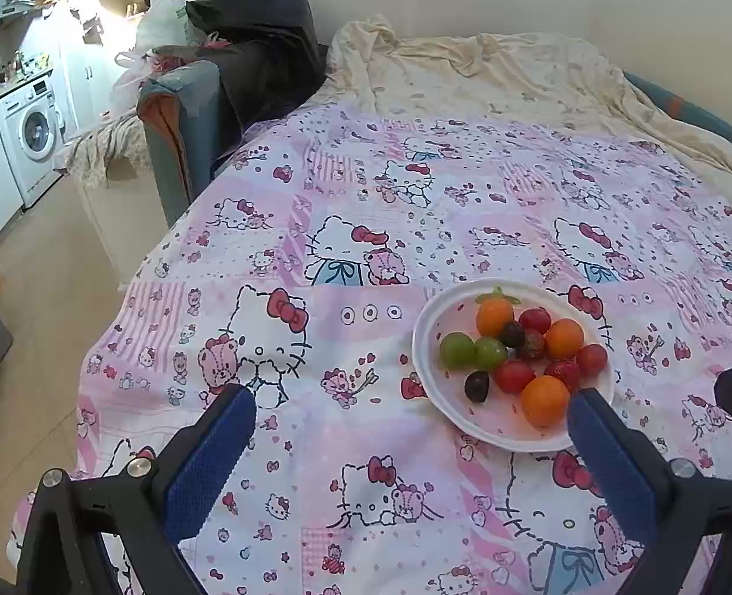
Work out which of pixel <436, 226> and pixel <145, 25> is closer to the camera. pixel <436, 226>
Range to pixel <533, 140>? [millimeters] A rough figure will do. around 727mm
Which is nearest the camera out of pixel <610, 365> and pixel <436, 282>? pixel <610, 365>
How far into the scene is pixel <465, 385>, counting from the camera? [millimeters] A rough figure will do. around 303mm
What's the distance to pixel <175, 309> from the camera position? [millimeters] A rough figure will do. around 330mm
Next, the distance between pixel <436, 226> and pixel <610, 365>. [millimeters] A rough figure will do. around 280mm
